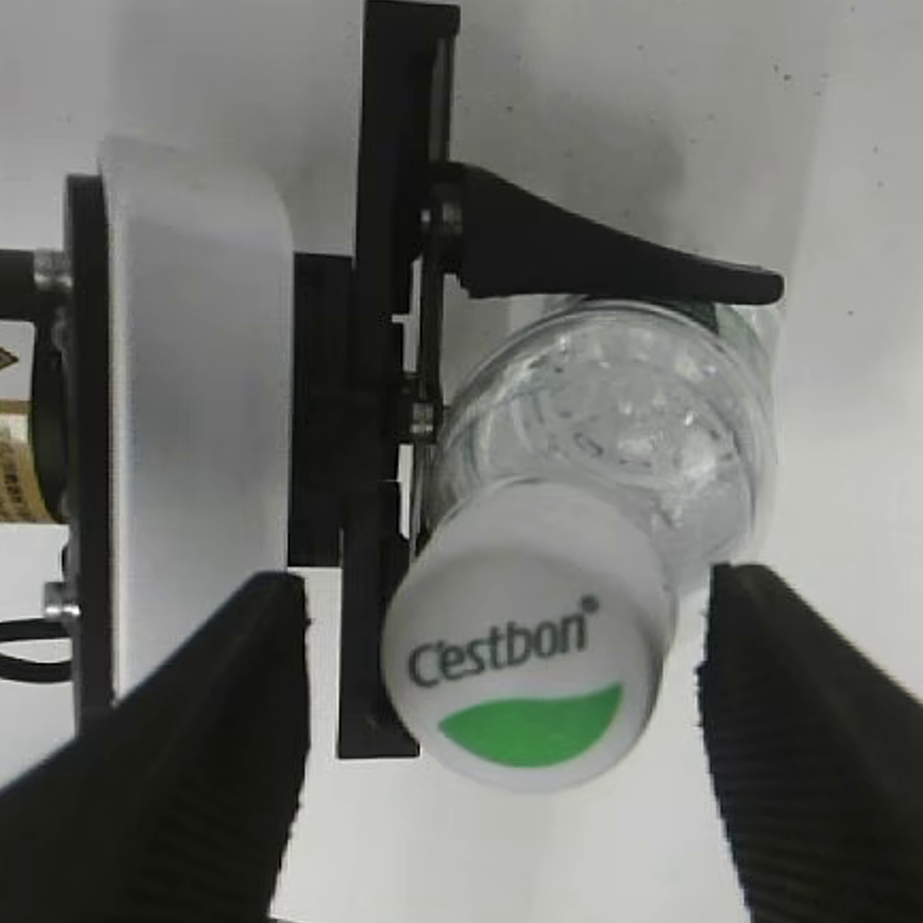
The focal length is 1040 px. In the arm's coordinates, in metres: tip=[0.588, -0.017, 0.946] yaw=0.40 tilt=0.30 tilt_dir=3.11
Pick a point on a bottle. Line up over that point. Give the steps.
Bottle: at (621, 433)
Spot straight below the gripper: (509, 643)
Gap right in the image ≈ 0.005 m
Gap up in the image ≈ 0.010 m
Image right, in the arm's axes = (cos(yaw), sin(yaw)) = (cos(0.40), sin(0.40)) = (0.921, 0.389)
Image up, in the arm's axes = (-sin(yaw), cos(yaw)) = (-0.389, 0.921)
Move = gap right × image right + gap up × image up = 0.005 × (0.921, 0.389) + 0.010 × (-0.389, 0.921) = (0.001, 0.011) m
New position = tip + move = (0.588, -0.017) + (0.001, 0.011) = (0.589, -0.006) m
Distance to move = √(0.001² + 0.011²) = 0.011 m
Lined up to begin with (within 0.02 m)? 0.011 < 0.02, so yes
